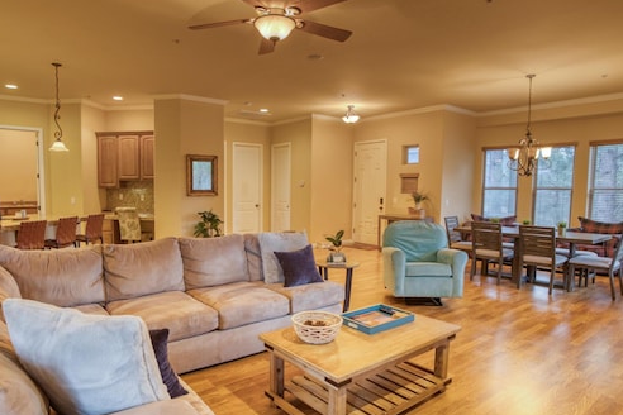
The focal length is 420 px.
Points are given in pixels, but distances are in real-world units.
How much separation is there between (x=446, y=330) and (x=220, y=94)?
5.46 meters

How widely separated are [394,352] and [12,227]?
14.3 feet

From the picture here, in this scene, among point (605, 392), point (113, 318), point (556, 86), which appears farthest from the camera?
point (556, 86)

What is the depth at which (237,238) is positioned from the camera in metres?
3.86

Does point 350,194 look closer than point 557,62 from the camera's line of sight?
No

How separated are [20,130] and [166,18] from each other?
16.0 feet

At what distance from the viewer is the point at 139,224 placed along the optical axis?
7.30 m

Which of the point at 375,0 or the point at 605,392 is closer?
the point at 605,392

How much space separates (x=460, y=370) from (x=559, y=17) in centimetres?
319

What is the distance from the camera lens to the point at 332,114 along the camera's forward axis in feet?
29.4

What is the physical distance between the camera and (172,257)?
3391 mm

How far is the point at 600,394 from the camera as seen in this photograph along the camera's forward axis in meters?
2.89

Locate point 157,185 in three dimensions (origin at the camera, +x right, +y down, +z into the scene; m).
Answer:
(-2.63, -0.38, 6.97)

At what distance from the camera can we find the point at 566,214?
25.6 feet

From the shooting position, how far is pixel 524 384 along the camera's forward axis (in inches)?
118

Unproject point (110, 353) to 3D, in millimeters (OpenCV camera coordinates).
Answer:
(-625, 454, 1239)

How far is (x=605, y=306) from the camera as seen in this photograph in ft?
16.4

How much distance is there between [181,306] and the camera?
296 cm

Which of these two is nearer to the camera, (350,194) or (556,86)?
(556,86)

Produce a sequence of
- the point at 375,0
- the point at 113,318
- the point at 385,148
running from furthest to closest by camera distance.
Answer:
the point at 385,148
the point at 375,0
the point at 113,318

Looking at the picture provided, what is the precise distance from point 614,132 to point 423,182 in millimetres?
3085

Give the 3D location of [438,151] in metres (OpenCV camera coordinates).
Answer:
(2.35, -1.04, 8.04)

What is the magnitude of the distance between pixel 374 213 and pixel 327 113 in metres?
2.37
